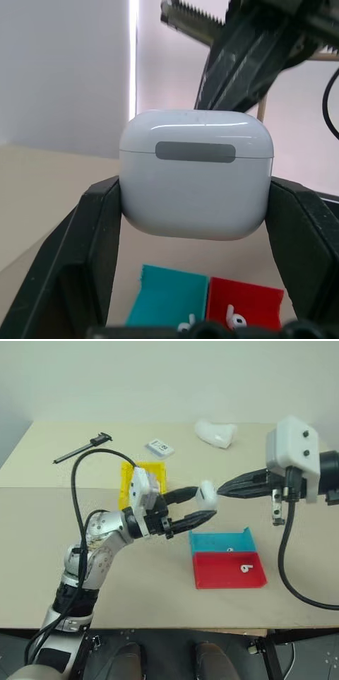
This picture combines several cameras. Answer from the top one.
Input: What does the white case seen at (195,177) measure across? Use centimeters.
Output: 4.8 centimeters
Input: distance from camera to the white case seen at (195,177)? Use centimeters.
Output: 8.7 centimeters
